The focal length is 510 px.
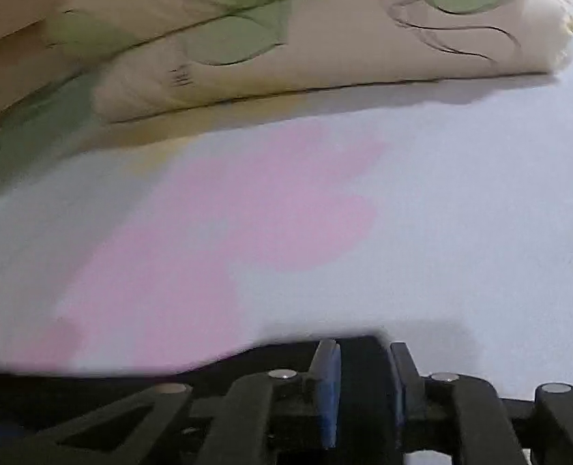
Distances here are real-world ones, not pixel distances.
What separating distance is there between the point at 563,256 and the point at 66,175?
54.2 cm

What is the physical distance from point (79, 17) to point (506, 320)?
0.62 m

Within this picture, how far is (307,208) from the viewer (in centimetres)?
34.9

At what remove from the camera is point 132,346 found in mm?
287

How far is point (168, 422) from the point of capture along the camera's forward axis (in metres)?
0.08

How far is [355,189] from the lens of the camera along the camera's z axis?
352mm

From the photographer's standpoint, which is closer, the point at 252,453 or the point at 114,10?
the point at 252,453

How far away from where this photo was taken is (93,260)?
1.258 ft

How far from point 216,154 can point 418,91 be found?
20.4 centimetres

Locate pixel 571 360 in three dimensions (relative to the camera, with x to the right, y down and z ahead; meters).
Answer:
(0.121, 0.056, 0.188)

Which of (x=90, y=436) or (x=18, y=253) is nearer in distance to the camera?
(x=90, y=436)

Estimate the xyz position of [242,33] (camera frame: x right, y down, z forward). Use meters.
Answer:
(-0.055, -0.224, 0.543)

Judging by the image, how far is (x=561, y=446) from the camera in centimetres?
6.6

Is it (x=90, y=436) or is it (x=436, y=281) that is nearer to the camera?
(x=90, y=436)

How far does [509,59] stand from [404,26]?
4.25 inches

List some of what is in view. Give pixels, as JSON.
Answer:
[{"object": "pants", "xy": [359, 352]}]

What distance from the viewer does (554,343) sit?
19.9cm

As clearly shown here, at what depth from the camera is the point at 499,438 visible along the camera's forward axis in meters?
0.07
